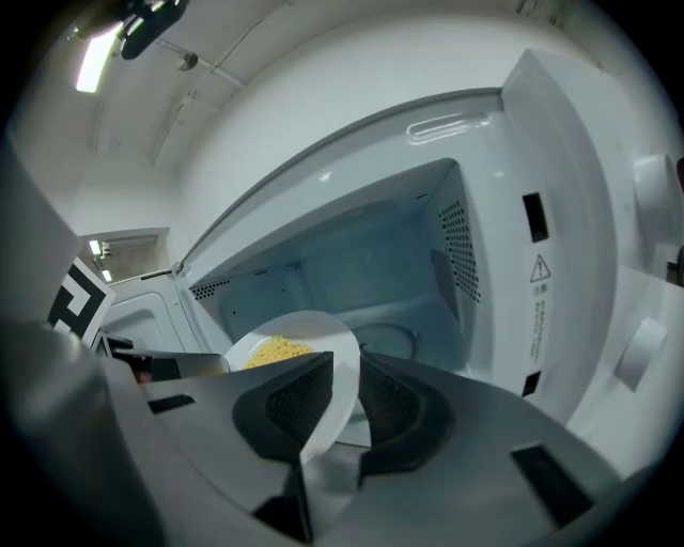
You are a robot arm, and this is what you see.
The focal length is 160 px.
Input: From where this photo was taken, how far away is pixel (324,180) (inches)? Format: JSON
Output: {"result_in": 3.1}
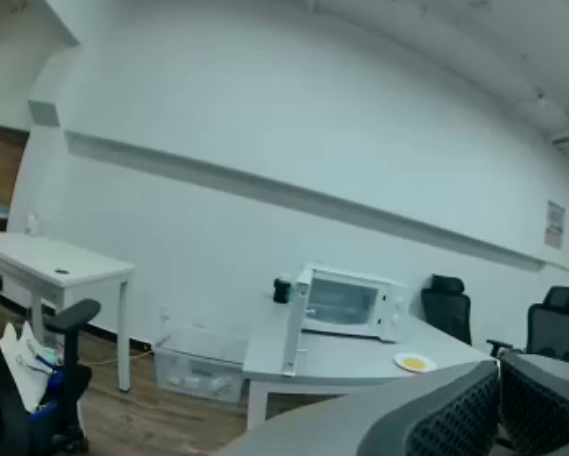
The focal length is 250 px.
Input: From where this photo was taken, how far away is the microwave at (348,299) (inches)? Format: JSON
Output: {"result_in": 50.0}
